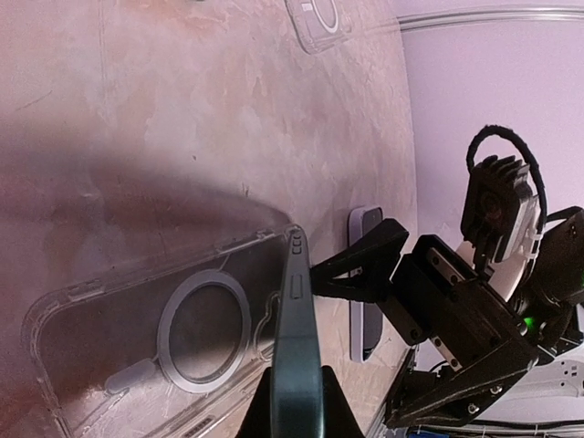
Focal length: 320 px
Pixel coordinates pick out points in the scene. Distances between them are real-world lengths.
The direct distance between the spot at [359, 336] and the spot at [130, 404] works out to 23 cm.
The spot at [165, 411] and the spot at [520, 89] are 81 cm apart.
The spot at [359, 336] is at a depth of 28 cm.
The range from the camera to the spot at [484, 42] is 59 cm.
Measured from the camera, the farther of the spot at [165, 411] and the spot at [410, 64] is the spot at [410, 64].
